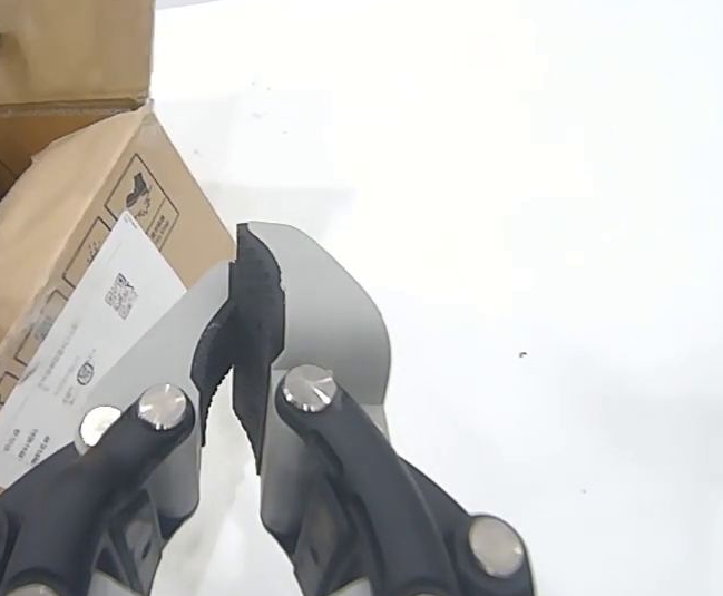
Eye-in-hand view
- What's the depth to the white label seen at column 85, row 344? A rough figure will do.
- Roughly 24 cm from the viewpoint.
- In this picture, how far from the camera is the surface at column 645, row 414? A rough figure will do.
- 29 cm from the camera.
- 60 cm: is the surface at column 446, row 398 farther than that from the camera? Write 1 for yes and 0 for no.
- 0
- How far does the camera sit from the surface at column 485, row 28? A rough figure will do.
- The camera is 45 cm from the surface at column 485, row 28.
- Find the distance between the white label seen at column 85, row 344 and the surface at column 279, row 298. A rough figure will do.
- Best guess: 19 cm.
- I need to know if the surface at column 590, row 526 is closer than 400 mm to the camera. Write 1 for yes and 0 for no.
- 1
